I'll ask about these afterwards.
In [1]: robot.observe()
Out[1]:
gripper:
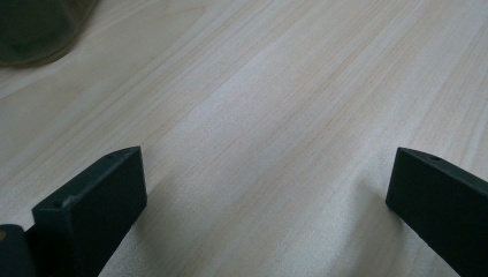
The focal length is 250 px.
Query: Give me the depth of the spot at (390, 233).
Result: 91 millimeters.
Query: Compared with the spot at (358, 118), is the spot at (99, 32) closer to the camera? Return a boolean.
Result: False
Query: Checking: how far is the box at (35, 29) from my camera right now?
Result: 115 millimeters.
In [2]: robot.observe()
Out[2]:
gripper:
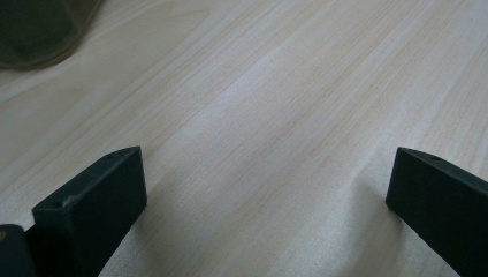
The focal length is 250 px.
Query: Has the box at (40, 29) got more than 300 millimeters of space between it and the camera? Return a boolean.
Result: False
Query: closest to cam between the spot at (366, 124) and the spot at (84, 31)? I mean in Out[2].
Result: The spot at (366, 124).
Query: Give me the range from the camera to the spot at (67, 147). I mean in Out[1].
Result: 108 millimeters.
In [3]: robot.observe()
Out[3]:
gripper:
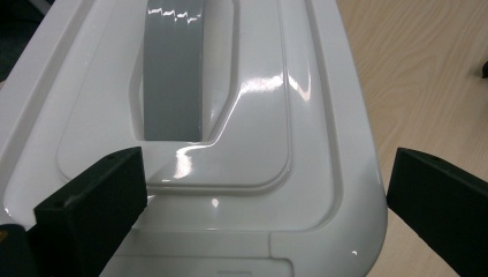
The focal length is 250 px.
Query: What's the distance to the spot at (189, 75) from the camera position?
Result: 126 millimeters.
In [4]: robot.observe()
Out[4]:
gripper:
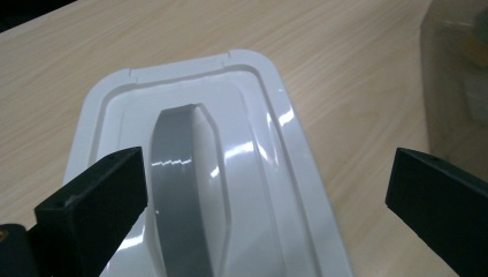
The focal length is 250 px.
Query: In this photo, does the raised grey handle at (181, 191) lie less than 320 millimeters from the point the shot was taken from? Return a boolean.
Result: True
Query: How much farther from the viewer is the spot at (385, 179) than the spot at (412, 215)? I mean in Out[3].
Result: 160 millimeters.
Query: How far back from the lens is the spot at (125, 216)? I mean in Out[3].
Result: 72 millimeters.
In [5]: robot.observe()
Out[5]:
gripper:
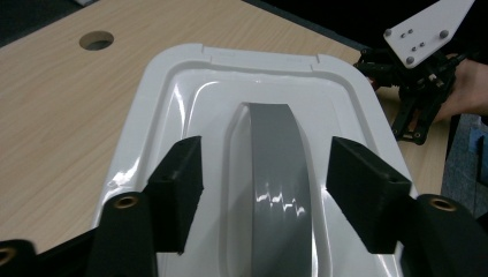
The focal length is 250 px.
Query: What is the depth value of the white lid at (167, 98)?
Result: 171 millimeters.
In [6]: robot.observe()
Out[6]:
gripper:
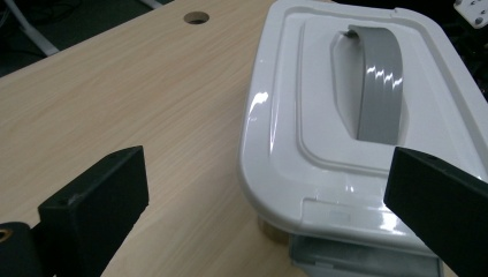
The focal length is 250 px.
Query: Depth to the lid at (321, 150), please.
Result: 153 millimeters.
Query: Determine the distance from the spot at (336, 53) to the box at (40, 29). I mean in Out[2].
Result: 145 millimeters.
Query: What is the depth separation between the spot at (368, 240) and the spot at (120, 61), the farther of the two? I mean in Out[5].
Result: 292 millimeters.
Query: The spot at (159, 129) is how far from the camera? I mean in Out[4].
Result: 161 millimeters.
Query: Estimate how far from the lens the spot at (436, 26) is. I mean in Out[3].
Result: 350 millimeters.
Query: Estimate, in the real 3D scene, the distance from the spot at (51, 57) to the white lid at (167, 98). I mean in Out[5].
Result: 305 millimeters.
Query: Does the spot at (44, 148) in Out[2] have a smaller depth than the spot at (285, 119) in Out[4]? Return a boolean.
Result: True
